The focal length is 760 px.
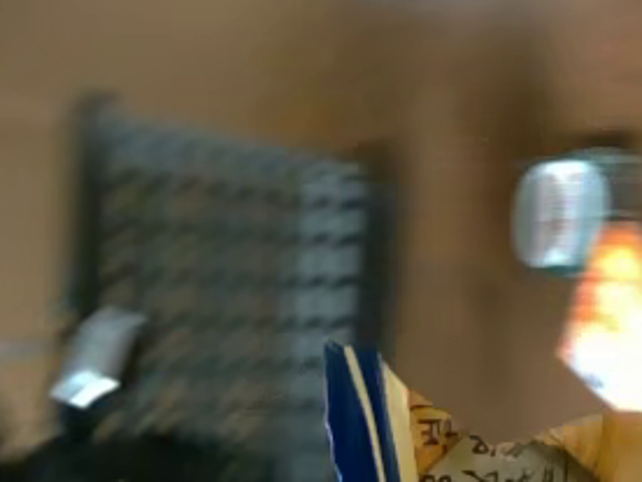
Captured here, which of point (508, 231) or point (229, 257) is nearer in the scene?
point (508, 231)

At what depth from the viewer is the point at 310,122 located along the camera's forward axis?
1031 mm

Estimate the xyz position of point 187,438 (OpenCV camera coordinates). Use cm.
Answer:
(-7.5, 11.3, 43.2)

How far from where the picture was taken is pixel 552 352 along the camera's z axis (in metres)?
0.426

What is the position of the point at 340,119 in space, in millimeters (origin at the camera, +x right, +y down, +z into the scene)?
(26, -139, 894)

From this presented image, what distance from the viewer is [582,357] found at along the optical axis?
351 mm

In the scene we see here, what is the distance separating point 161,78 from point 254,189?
43.9 centimetres

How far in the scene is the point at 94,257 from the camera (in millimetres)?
586

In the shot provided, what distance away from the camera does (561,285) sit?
0.423 metres

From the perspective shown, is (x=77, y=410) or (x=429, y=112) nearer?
(x=77, y=410)

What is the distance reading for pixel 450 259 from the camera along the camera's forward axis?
1.884 ft

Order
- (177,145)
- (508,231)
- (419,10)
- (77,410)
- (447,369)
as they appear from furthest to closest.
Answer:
(419,10) → (177,145) → (447,369) → (508,231) → (77,410)

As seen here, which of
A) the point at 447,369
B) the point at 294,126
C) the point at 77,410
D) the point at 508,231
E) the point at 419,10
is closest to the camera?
the point at 77,410

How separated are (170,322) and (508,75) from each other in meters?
0.317

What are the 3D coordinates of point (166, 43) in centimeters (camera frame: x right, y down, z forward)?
(-19.4, -25.0, 100.9)

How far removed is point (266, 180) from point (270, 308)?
10.6 cm

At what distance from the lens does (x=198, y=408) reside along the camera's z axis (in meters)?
0.618

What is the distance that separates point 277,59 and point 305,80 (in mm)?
46

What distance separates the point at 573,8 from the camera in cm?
43.9

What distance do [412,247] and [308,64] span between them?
1.573 ft

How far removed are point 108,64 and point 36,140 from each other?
13.1 centimetres

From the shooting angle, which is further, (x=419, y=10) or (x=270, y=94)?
(x=270, y=94)

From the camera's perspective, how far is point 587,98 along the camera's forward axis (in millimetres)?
417
